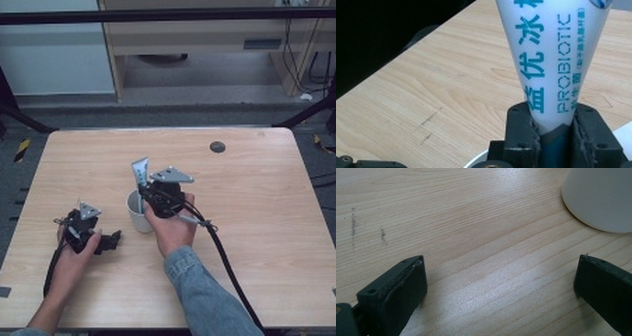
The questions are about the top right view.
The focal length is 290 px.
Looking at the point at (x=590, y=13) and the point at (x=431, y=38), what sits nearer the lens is the point at (x=590, y=13).
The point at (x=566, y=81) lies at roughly 3.2 inches from the camera.
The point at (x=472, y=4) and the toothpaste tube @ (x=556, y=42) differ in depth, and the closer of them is the toothpaste tube @ (x=556, y=42).
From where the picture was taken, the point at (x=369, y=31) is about 56.1 inches away.
